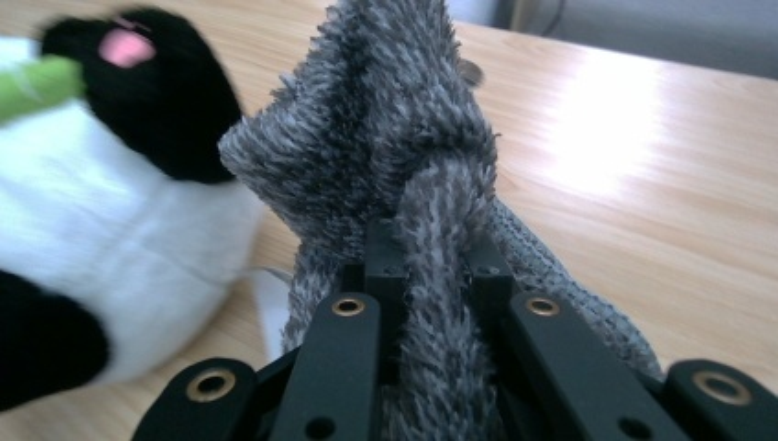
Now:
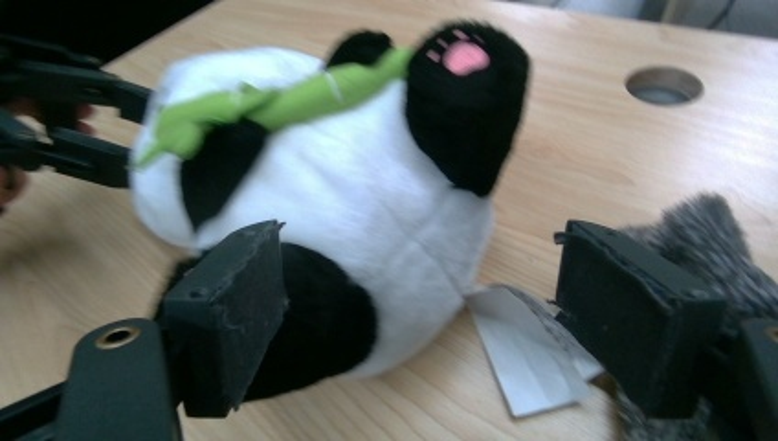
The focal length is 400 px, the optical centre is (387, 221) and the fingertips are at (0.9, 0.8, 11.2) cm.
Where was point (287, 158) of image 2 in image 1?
out of view
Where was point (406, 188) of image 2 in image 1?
[109, 187]
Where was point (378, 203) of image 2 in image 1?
[72, 206]
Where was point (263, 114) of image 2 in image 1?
out of view
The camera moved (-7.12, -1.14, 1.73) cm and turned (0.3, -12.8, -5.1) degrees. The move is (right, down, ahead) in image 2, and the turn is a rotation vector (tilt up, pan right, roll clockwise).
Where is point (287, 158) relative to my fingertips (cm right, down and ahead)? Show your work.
In image 1: out of view, so can't triangulate
Depth ≈ 15.0 cm
Right of the camera = (x - centre x) * depth / focal length = (287 - 387) * 15.0 / 400 = -3.8 cm
Down from the camera = (y - centre y) * depth / focal length = (158 - 221) * 15.0 / 400 = -2.4 cm
Offset = (right, down, depth) - fingertips = (-3.8, -2.4, 15.0) - (0.9, 0.8, 11.2) = (-4.7, -3.2, 3.8) cm
If I closed now, would that point be between the fingertips? no
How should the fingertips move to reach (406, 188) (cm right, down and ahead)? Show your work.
In image 1: (109, 187)
Lens distortion: small
Without the rotation = (109, 187) rotated by (-0.3, 12.8, 5.1) degrees = (229, 175)
Shift in x = 229 - 406 = -177 px
Pixels from centre = 229 - 387 = -158 px
Depth = (focal length * move right - pixels from centre * move ahead) / shift = (400 * (-7.12) - (-158) * 1.73) / (-177) = (-2848 - (-273.34)) / (-177) = -2574.66 / (-177) = 14.5 cm
Right of the camera = (x - centre x) * depth / focal length = (406 - 387) * 14.5 / 400 = 0.7 cm
Down from the camera = (y - centre y) * depth / focal length = (188 - 221) * 14.5 / 400 = -1.2 cm
Offset = (right, down, depth) - fingertips = (0.7, -1.2, 14.5) - (0.9, 0.8, 11.2) = (-0.2, -2.0, 3.3) cm
If I closed now, would that point be between the fingertips? no
